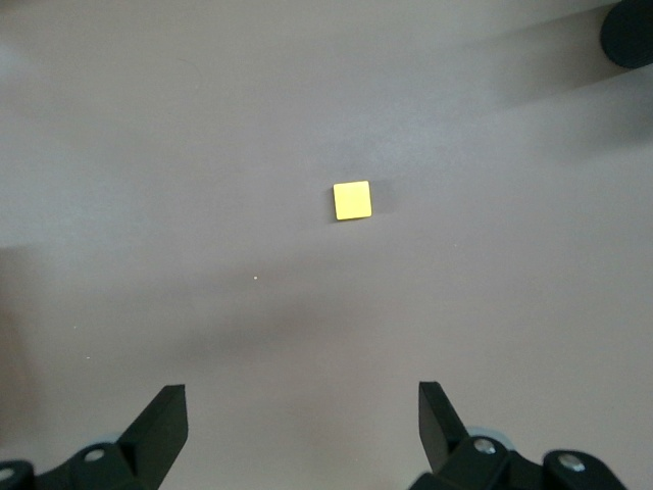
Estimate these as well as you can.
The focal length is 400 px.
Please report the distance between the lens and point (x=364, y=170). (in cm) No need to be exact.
approx. 59 centimetres

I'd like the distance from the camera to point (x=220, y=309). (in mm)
approx. 629 millimetres

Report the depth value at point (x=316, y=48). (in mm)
approx. 567 millimetres

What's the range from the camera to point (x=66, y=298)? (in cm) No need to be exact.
approx. 64 centimetres

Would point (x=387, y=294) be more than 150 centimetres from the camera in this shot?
no

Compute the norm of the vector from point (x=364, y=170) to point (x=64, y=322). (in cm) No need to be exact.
approx. 54 centimetres

